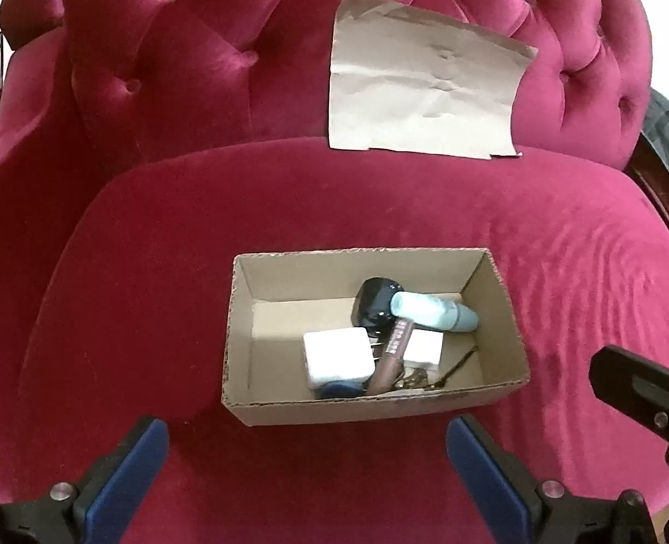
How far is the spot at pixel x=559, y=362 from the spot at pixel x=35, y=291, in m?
0.616 meters
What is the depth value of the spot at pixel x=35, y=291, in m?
0.301 meters
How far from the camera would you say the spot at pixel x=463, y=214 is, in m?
0.387 meters
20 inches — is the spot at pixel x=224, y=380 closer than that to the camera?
Yes
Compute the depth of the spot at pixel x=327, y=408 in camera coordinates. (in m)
0.207 meters
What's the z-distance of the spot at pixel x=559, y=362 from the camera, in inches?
11.1 inches
